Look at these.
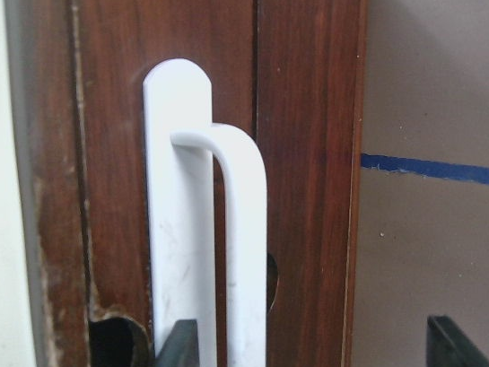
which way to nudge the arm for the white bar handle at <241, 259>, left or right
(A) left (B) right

A

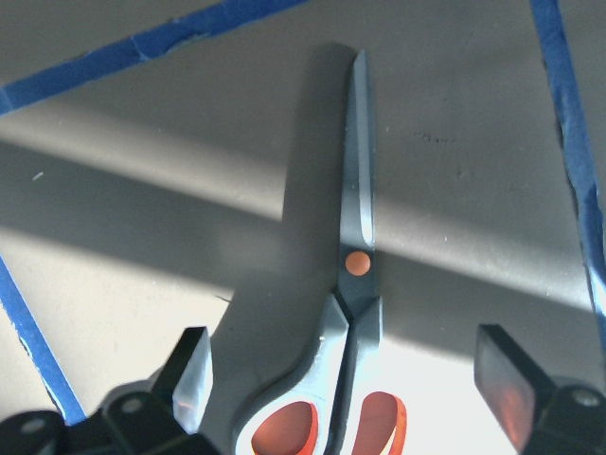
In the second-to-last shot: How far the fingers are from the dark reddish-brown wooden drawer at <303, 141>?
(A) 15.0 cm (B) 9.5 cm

B

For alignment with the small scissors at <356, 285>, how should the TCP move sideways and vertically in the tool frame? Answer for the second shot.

right by 0.7 cm, up by 1.0 cm

